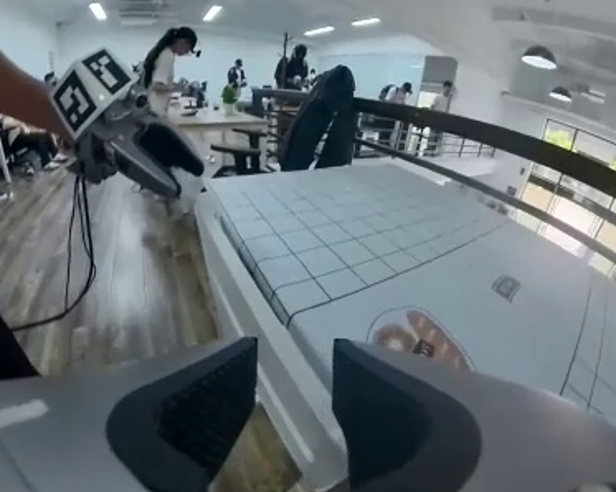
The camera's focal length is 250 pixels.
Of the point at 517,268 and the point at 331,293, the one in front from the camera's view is the point at 331,293.
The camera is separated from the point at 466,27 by 281cm.
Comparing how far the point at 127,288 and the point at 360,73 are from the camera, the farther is the point at 360,73.
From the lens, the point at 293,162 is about 123cm away.
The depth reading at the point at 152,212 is 193cm.
